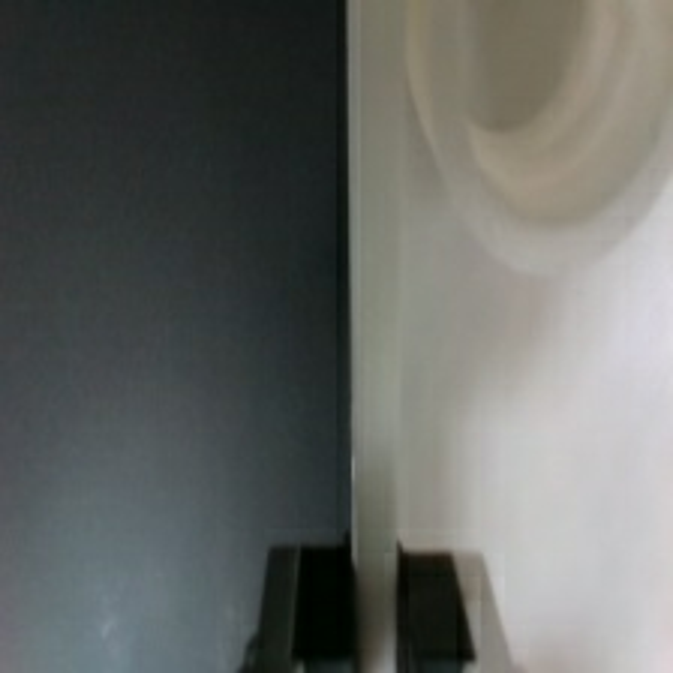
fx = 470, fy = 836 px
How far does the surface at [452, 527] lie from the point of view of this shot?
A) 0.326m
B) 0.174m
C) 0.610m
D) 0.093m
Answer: D
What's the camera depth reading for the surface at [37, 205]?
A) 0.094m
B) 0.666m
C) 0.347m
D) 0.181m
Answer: A
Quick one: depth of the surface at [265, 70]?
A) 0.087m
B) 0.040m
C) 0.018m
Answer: A
